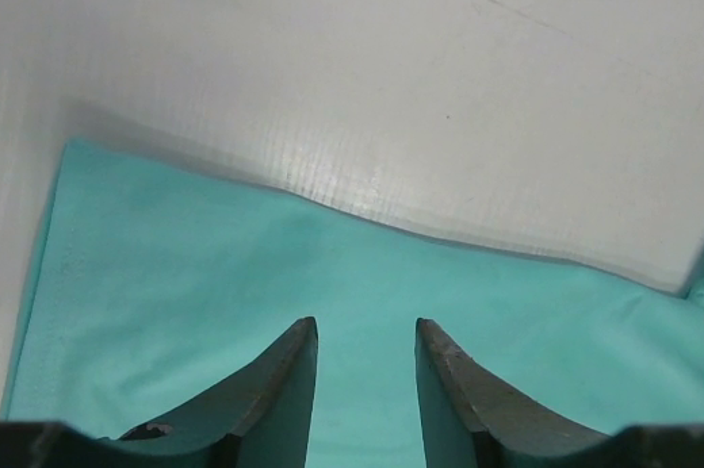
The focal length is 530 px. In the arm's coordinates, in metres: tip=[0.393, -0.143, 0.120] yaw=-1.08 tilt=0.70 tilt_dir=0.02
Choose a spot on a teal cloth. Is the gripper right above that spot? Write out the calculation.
Teal cloth: at (175, 272)
Going straight down, the gripper lands at: (287, 247)
Offset right in the picture ≈ -0.049 m
Offset up in the picture ≈ -0.007 m
Picture right, in the arm's axes = (cos(yaw), sin(yaw)) = (cos(-1.08), sin(-1.08)) = (0.471, -0.882)
Picture up, in the arm's axes = (-sin(yaw), cos(yaw)) = (0.882, 0.471)
Move = offset right × picture right + offset up × picture up = -0.049 × (0.471, -0.882) + (-0.007) × (0.882, 0.471) = (-0.029, 0.040) m
Target = tip + move = (0.393, -0.143) + (-0.029, 0.040) = (0.364, -0.103) m
Distance to move = √((-0.029)² + 0.040²) = 0.049 m
Lined up (within 0.02 m)? 0.049 ≥ 0.02, so no
